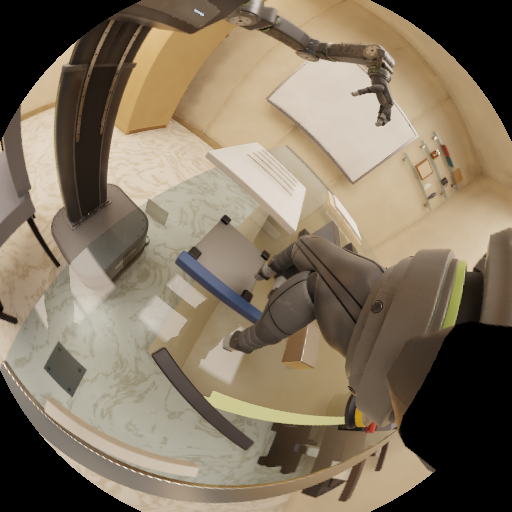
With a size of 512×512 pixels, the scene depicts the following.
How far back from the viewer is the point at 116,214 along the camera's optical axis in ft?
1.917

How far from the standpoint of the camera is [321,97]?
1081mm

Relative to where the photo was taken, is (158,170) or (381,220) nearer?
(158,170)

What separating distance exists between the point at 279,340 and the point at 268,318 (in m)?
0.017

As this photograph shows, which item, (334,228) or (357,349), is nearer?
(357,349)

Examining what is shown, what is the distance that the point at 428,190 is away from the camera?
1.211 meters

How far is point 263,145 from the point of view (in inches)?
67.75

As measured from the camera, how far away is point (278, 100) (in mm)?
1240

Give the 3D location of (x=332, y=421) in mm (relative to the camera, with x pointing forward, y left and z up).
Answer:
(224, -176, -381)

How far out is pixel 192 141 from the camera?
1.664 m

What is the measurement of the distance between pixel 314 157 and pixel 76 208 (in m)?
2.089

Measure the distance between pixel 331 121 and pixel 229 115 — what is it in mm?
1200

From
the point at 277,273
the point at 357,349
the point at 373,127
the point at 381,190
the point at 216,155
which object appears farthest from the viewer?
the point at 381,190

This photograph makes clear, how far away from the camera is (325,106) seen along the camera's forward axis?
1.137 meters

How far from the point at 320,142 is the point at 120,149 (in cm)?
198.0

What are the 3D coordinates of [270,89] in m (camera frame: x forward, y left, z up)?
(1.223, -0.162, 1.855)

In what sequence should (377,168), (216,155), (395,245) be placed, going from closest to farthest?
1. (216,155)
2. (377,168)
3. (395,245)

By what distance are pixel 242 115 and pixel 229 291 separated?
2.192m

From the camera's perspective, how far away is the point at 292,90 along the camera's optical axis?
3.671 feet

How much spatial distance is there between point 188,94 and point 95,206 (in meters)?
2.188

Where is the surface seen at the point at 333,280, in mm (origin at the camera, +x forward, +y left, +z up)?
(62, -31, -10)

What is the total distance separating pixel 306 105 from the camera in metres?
1.196

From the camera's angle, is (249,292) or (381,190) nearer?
(249,292)
